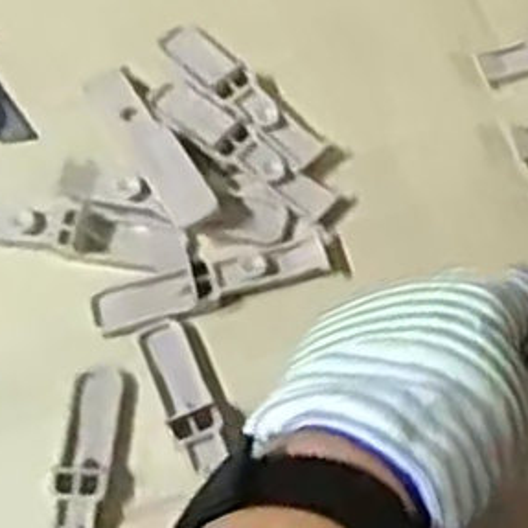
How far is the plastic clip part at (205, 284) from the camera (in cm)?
48.3
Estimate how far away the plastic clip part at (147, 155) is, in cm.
50.3
